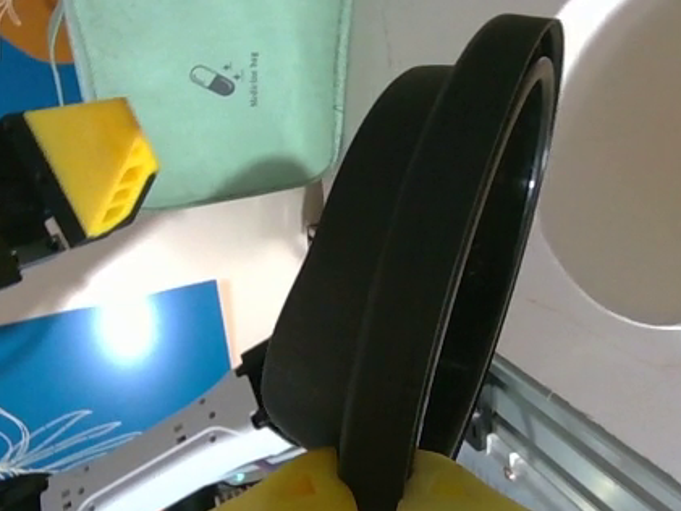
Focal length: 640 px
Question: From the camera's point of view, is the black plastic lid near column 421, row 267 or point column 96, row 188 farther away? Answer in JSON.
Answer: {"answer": "point column 96, row 188"}

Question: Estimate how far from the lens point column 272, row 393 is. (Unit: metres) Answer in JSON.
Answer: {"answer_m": 0.083}

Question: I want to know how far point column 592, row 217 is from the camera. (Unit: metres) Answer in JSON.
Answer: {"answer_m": 0.172}

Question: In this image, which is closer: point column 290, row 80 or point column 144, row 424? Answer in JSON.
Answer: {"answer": "point column 290, row 80"}

